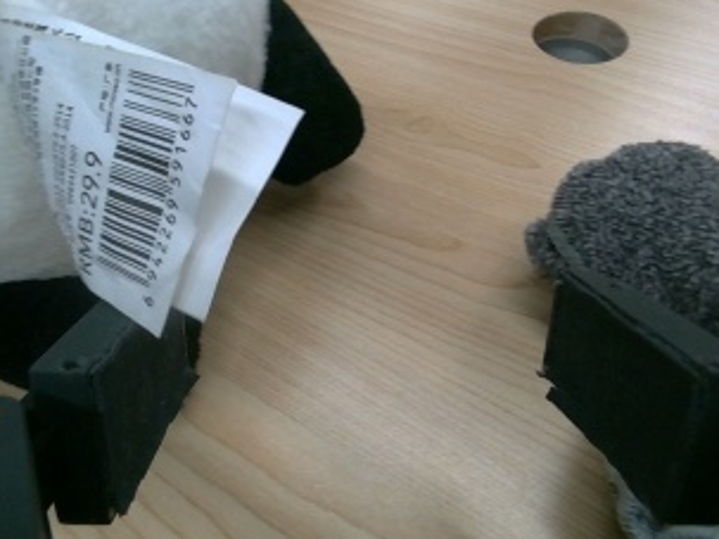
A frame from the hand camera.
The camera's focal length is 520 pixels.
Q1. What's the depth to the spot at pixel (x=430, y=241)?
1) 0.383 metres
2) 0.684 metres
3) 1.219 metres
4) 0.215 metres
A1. 4

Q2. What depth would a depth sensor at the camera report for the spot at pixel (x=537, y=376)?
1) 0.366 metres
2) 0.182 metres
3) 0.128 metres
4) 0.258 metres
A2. 2

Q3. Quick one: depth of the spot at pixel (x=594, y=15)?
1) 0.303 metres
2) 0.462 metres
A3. 1

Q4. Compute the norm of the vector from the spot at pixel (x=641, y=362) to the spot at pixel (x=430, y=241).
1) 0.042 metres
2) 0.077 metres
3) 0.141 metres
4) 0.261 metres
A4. 3

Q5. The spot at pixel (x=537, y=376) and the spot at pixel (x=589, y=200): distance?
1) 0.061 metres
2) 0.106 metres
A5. 1

